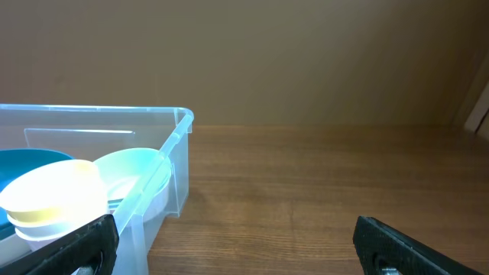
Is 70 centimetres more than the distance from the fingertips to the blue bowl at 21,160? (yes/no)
yes
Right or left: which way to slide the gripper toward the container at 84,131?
left
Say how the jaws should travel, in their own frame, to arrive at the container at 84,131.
left 25.2 centimetres / down 8.2 centimetres / forward 28.4 centimetres
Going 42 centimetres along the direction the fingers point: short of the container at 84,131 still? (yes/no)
no
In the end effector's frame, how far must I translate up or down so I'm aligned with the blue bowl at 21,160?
down 12.2 centimetres
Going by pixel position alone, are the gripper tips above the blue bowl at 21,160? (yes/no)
no
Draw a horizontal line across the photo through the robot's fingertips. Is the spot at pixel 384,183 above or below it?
above
